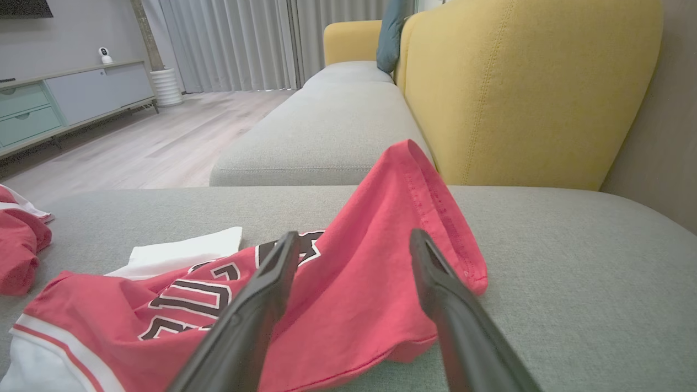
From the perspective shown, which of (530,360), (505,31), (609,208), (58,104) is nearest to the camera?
(530,360)

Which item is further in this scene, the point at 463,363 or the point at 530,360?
the point at 530,360

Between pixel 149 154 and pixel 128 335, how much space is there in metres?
2.00

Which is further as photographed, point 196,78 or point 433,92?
point 196,78

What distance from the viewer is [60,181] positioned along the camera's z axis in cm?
147.3

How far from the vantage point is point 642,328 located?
0.20m

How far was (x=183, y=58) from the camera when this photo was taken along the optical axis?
358.3cm

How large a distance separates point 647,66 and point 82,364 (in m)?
0.79

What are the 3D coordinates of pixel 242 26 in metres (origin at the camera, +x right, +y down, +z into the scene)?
(-1.267, -2.036, 3.372)

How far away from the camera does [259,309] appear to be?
73 mm

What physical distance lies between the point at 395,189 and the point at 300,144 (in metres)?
0.48

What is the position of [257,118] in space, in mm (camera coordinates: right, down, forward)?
(-793, -668, 2415)

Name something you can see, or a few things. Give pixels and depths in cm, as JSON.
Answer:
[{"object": "low grey cabinet", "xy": [64, 101], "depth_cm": 188.6}]

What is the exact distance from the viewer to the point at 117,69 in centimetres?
233.0

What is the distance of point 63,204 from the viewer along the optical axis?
0.46 m

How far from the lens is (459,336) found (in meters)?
0.06

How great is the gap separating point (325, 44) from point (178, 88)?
176.5 centimetres

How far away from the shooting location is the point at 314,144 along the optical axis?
0.68 m
